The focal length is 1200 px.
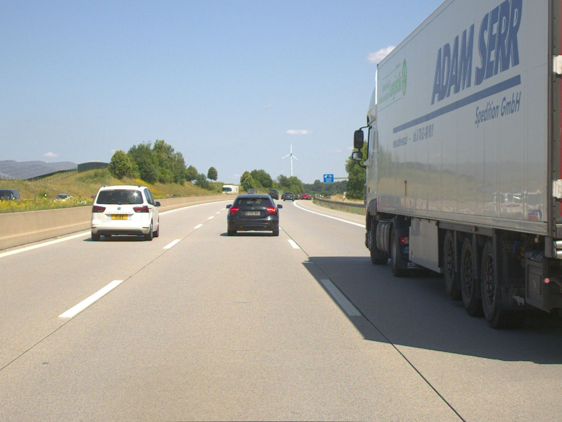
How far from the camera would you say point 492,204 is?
43.2 ft

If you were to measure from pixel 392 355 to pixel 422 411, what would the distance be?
2847 millimetres

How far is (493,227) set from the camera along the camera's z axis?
42.9 ft

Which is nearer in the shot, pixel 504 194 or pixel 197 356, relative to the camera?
pixel 197 356

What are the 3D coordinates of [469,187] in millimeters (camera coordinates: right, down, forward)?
(2283, -278, 14639)

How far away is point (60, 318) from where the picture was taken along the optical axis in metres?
14.1

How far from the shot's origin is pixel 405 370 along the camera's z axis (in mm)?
10368

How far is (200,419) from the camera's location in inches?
318

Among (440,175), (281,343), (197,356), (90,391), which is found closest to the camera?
(90,391)

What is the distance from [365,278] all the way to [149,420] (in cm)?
1310

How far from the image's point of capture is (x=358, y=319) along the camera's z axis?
46.8ft

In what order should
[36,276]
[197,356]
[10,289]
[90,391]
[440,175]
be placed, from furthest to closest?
[36,276]
[10,289]
[440,175]
[197,356]
[90,391]

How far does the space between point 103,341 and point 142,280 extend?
8.01 metres

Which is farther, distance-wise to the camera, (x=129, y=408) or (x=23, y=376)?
(x=23, y=376)

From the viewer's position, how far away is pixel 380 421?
806cm

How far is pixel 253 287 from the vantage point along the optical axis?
18586mm

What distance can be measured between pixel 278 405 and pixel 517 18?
17.2 ft

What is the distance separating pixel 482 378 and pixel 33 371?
3.73 metres

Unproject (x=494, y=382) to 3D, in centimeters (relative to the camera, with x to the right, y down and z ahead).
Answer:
(171, 137, 970)

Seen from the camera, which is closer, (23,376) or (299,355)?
(23,376)

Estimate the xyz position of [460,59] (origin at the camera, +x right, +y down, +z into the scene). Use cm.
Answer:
(229, -192, 1539)

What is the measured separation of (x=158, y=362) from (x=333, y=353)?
1.70 metres

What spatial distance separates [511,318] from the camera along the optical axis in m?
12.7
